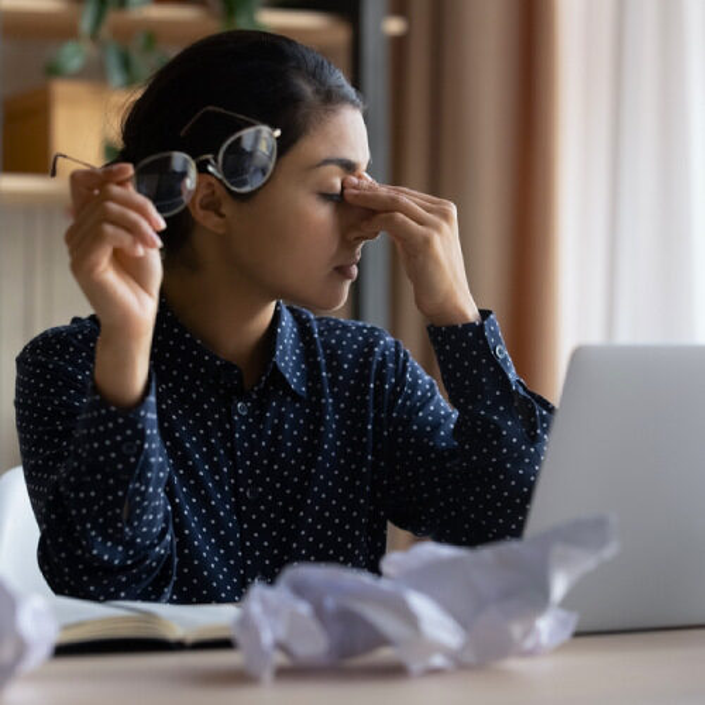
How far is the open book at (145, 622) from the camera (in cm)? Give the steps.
Endpoints: (58, 622), (234, 622)
Physical size ≈ 12.3 cm
Size in the image = 234 − 58 = 176 px
Focal length ≈ 2090 px
Distance = focal length × physical size / size in the image = 2090 × 12.3 / 176 = 146.1 cm
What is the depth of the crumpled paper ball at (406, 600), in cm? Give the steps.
Endpoints: (239, 610), (617, 552)
Physical size ≈ 25.3 cm
Size in the image = √((617 − 239)² + (610 − 552)²) = 382 px
Distance = focal length × physical size / size in the image = 2090 × 25.3 / 382 = 138.4 cm
